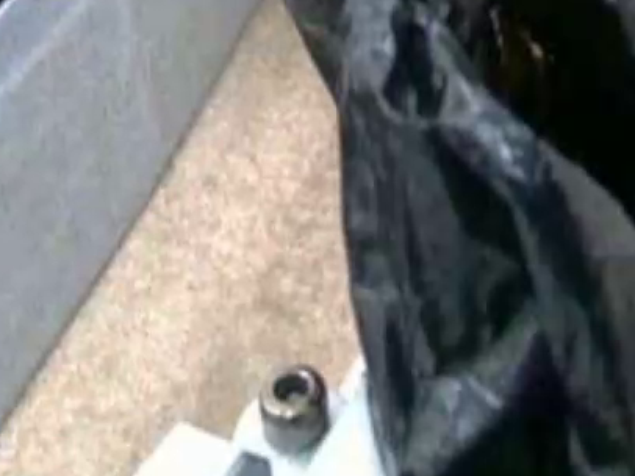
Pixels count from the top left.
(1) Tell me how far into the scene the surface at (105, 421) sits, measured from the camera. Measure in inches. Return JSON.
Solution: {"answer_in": 23.2}
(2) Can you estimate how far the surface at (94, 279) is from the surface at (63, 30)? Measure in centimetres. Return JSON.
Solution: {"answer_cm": 15.7}
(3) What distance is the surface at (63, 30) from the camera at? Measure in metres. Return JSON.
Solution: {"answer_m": 0.580}
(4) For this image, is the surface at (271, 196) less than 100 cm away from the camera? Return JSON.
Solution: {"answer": true}
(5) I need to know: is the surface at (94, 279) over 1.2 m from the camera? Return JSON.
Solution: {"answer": false}
